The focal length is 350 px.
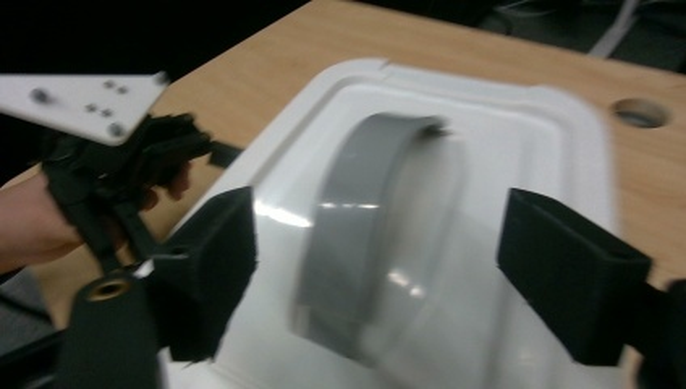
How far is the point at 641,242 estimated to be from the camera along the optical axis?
27.2 centimetres

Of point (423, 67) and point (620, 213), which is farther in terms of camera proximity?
point (423, 67)

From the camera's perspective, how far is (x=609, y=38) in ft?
4.691

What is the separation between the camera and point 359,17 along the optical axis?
59.0 centimetres

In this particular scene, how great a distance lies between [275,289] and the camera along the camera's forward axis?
171 millimetres

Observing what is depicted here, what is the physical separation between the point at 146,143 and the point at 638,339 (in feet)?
0.914

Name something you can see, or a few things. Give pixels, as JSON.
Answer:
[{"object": "handle", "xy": [381, 201]}]

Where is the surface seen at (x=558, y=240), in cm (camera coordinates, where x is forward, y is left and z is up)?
(7.5, -4.7, -1.0)

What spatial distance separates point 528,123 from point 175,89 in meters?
0.497

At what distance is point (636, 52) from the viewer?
136.6cm

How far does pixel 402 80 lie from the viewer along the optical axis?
23.1cm

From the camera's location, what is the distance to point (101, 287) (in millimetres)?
62

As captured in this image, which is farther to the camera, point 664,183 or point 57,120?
point 664,183

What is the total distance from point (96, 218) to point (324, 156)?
14.6 cm

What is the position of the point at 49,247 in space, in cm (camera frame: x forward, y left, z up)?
(25.2, 21.2, -3.7)

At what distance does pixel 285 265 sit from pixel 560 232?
0.421ft

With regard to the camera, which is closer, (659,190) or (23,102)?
(23,102)

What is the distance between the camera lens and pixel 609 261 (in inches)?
2.49
